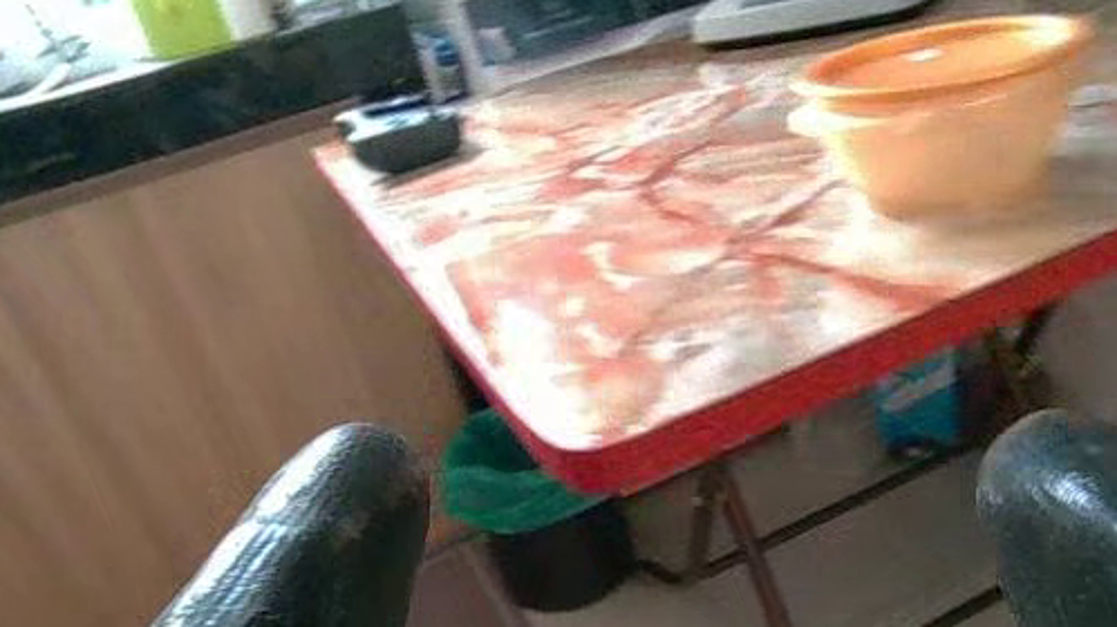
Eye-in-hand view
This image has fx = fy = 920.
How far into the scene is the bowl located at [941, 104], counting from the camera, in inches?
13.9 inches
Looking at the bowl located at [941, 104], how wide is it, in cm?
11.1 centimeters
